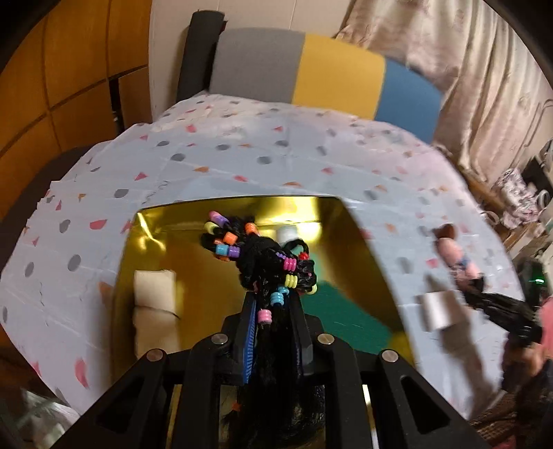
**Is point (274, 187) in excess of 0.21 m from the lens?**
yes

**Estimate the true distance between point (106, 168) and point (258, 102). I need it in meters. Tell me briefly.**
Looks like 0.544 m.

**camera distance: point (320, 343) less than point (240, 103)?**
yes

